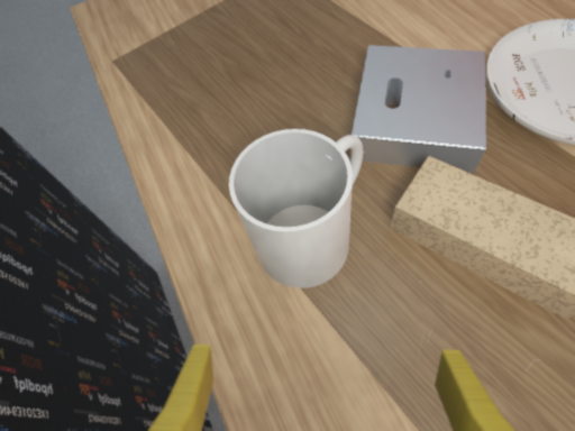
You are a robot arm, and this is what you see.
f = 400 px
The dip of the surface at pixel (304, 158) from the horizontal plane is 90°.
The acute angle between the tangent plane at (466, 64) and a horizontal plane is 0°.
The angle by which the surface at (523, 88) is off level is 0°.
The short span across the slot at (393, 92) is 1.5 cm.
